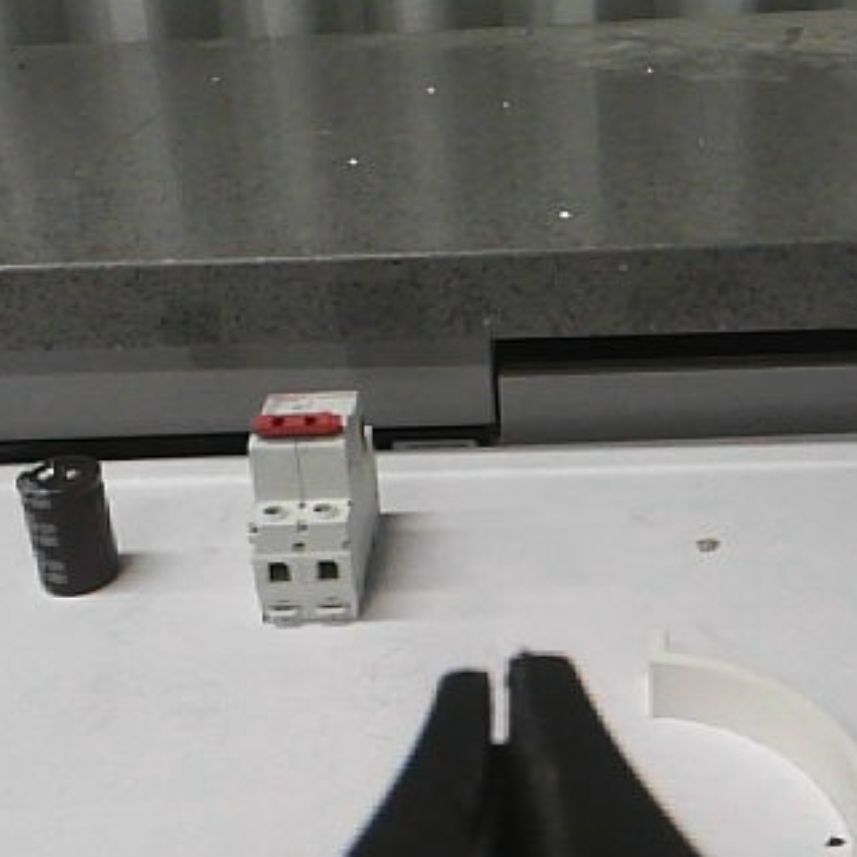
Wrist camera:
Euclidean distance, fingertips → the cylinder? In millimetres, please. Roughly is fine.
About 403 millimeters
